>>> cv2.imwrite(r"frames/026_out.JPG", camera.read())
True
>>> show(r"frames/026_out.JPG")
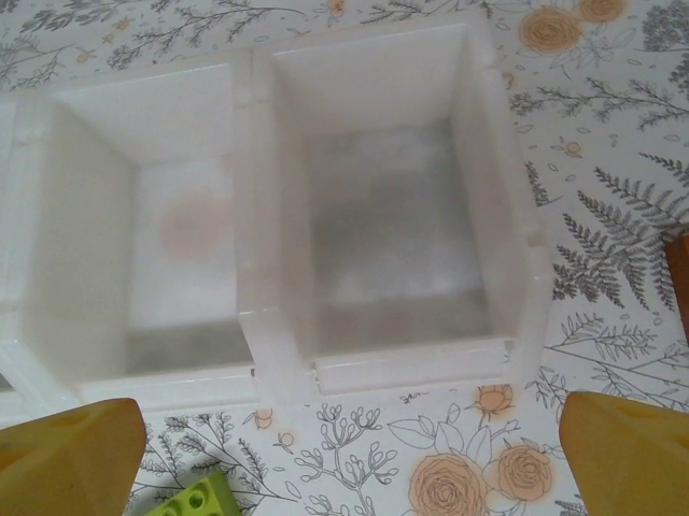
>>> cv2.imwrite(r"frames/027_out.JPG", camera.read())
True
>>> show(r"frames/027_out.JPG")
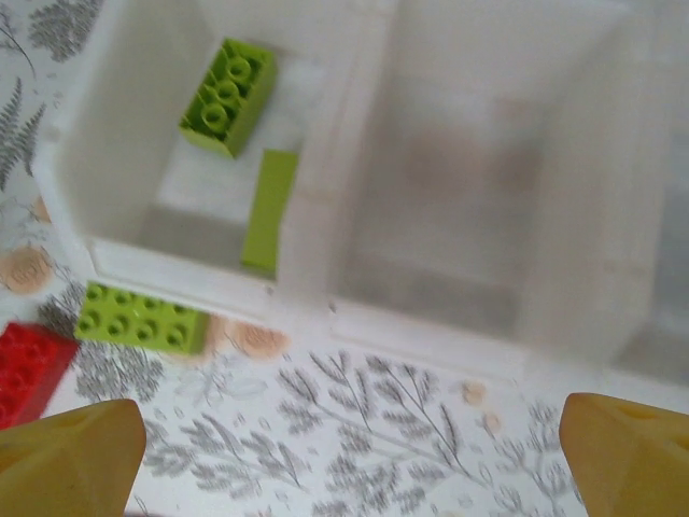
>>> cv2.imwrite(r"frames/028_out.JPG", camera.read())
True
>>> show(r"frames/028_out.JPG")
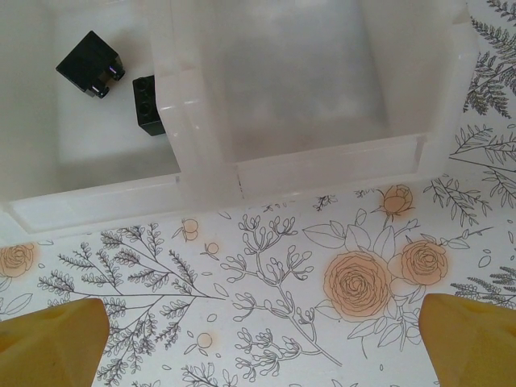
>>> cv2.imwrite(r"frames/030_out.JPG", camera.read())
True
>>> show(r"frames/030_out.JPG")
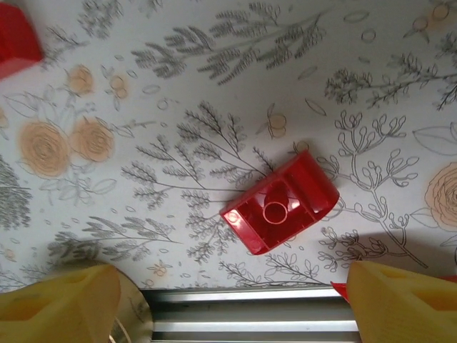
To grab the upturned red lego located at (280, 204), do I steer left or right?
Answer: right
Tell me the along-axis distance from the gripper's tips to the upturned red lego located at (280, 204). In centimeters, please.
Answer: 5.3
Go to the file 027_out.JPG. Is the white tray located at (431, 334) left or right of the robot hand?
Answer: right
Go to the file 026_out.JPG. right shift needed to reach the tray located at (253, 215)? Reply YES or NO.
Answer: NO
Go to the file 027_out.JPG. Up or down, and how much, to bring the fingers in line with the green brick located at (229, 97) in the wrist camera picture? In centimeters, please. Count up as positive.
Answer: 5.3
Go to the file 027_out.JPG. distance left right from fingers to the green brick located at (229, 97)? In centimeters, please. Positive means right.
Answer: -6.9
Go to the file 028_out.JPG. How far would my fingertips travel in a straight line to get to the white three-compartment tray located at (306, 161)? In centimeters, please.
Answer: 8.3
